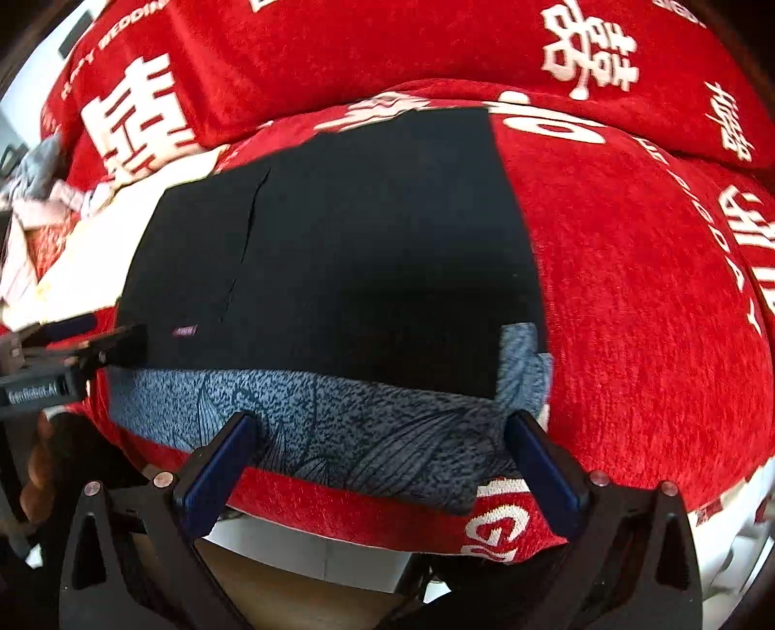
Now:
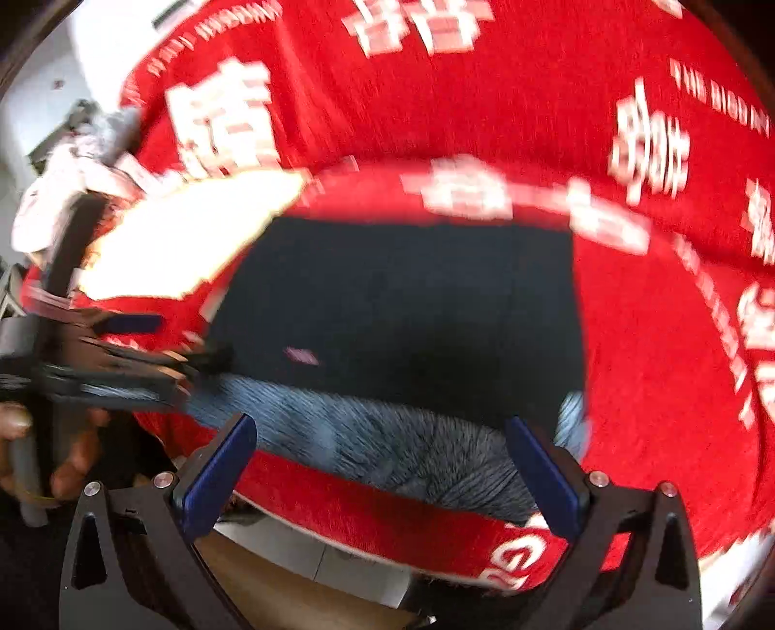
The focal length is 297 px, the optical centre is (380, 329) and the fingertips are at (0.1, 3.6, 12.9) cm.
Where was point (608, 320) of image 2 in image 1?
[560, 219]
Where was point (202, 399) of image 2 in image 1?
[125, 393]
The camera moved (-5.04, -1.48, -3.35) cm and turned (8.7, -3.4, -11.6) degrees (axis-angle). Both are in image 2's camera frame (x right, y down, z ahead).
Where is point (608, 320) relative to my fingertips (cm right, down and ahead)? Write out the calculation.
In image 1: (560, 219)
Lens distortion: too large to triangulate
Depth by eye ≈ 20.2 cm
Right of the camera ≈ 19.7 cm
Down from the camera ≈ -0.7 cm
From the fingertips = (right, down, depth) − fingertips = (19.7, -0.7, 20.2) − (0.1, 3.6, 12.9) = (19.6, -4.3, 7.3) cm
Between the fingers? no
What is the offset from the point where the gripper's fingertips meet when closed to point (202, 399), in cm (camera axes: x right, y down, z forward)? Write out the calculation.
In image 1: (125, 393)
Lens distortion: too large to triangulate
Depth by eye ≈ 17.7 cm
Right of the camera ≈ -12.5 cm
Down from the camera ≈ 4.9 cm
From the fingertips = (right, down, depth) − fingertips = (-12.5, 4.9, 17.7) − (0.1, 3.6, 12.9) = (-12.6, 1.3, 4.8) cm
Between the fingers? no
